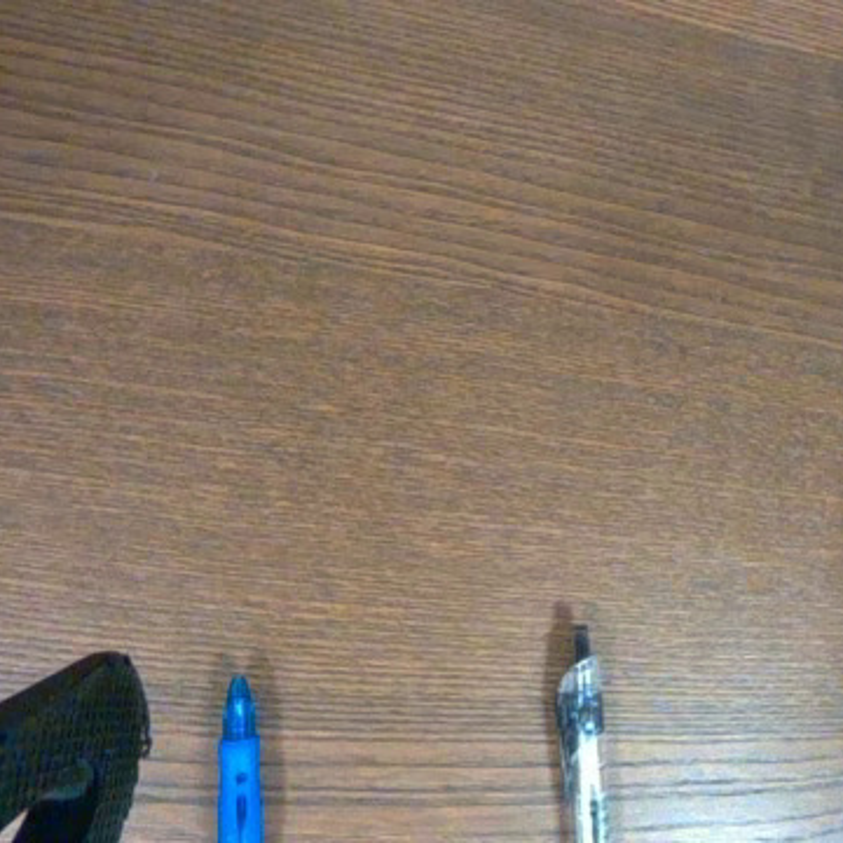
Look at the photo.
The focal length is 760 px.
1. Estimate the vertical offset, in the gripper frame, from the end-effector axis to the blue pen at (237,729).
10.0 cm down.
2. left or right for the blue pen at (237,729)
Left.
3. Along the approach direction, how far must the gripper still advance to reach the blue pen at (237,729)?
8.4 cm.
